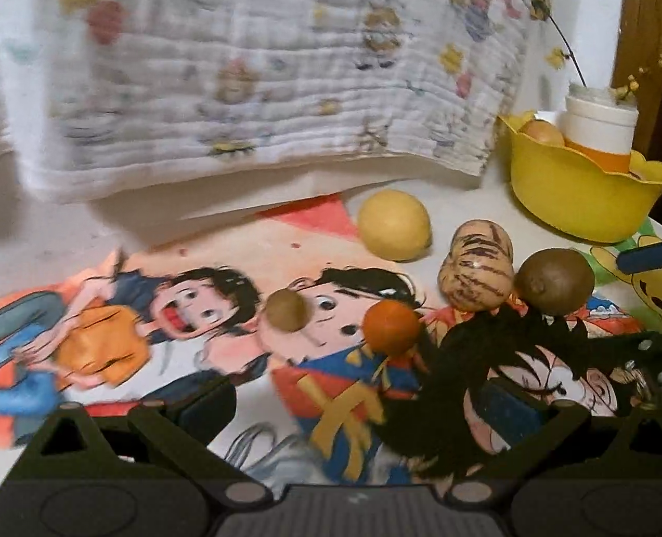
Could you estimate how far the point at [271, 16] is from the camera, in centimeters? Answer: Estimated at 21.9 cm.
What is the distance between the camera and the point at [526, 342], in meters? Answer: Its depth is about 0.232 m.
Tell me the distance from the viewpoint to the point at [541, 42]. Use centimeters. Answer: Roughly 36.7 cm.
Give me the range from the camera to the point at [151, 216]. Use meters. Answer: Depth: 0.258 m.
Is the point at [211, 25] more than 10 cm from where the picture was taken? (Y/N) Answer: Y.
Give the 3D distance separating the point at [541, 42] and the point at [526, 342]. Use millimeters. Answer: They're about 384 mm apart.
